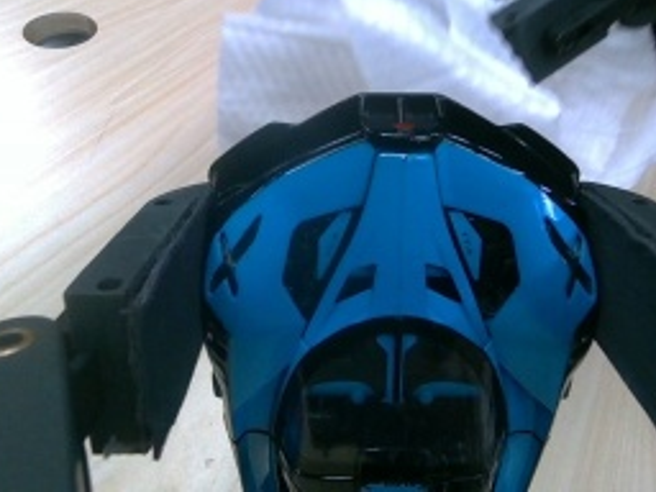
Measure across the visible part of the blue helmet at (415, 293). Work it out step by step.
True size ~ 6.0 cm
Edge pixels: (203, 293), (595, 293)
Size in the image = 595 - 203 = 392 px
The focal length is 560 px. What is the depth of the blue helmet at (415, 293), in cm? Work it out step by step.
Depth = focal length * true size / size in the image = 560 * 6.0 / 392 = 8.6 cm
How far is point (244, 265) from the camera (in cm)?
8.3
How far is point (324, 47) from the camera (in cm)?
13.8
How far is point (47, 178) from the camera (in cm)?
29.9
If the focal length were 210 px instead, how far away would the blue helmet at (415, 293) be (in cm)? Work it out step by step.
Depth = focal length * true size / size in the image = 210 * 6.0 / 392 = 3.2 cm
